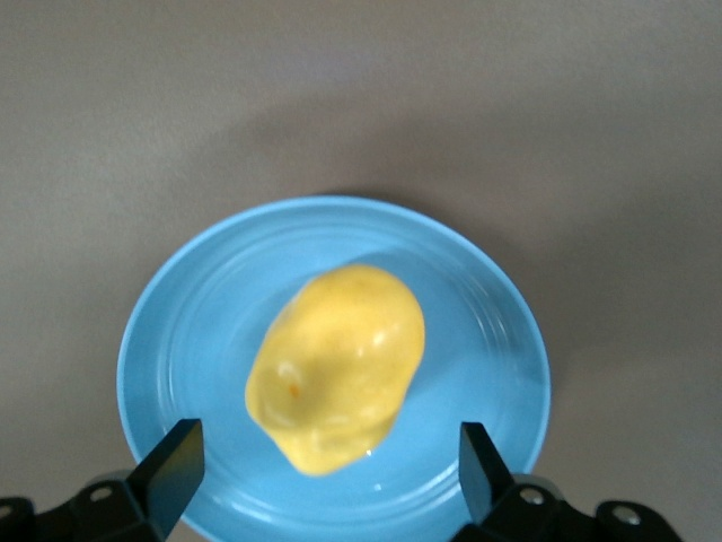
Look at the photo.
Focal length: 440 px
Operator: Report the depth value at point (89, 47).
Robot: 182 millimetres from the camera.
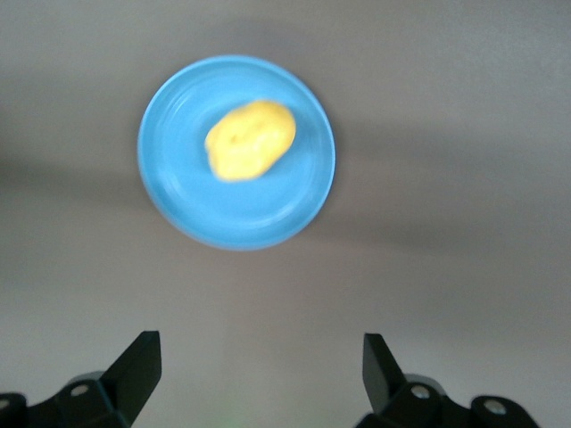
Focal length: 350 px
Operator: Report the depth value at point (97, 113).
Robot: 351 millimetres from the camera.
